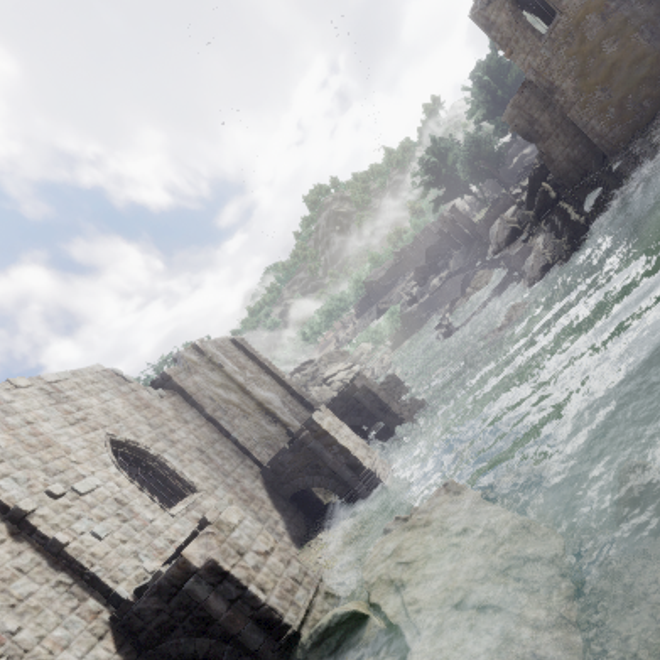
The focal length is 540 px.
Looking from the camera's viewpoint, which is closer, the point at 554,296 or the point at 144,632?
the point at 144,632

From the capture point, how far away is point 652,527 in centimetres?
719

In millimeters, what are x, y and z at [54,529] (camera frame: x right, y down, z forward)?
(-6145, 4621, 12730)

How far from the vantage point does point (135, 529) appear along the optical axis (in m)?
14.7

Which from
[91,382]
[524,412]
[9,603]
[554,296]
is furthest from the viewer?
[554,296]

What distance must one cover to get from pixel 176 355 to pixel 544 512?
19.7m

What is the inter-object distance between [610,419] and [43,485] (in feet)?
43.7

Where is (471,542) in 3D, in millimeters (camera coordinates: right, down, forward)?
(2632, 3944, 9296)

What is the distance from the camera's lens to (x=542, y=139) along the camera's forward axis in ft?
116

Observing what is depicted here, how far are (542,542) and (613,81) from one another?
28078 millimetres

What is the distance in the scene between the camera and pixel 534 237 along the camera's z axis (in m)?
37.3

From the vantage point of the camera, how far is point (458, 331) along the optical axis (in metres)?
37.9

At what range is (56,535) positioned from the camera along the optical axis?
12.4 m

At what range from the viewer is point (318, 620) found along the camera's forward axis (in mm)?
11579

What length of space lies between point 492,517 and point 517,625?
2.68 meters

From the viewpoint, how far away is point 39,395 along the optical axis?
17.0 m

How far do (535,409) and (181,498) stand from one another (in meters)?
11.8

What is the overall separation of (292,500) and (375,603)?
11.8 meters

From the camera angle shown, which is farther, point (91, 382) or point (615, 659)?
point (91, 382)

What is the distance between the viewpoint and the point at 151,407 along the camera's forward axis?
20.4 metres

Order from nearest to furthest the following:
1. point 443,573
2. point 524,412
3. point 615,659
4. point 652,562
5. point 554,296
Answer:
1. point 615,659
2. point 652,562
3. point 443,573
4. point 524,412
5. point 554,296

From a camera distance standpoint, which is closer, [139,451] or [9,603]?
[9,603]

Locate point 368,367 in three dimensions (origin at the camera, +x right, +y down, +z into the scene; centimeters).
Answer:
(517, 495, 6657)
